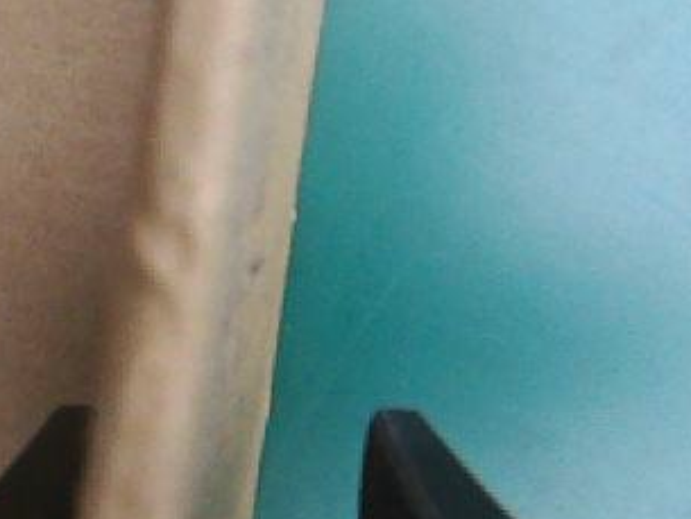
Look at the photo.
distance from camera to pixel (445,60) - 15.0 cm
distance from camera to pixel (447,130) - 15.2 cm
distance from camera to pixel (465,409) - 15.9 cm
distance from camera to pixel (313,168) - 15.4 cm
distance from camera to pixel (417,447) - 11.1 cm
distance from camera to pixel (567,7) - 14.9 cm
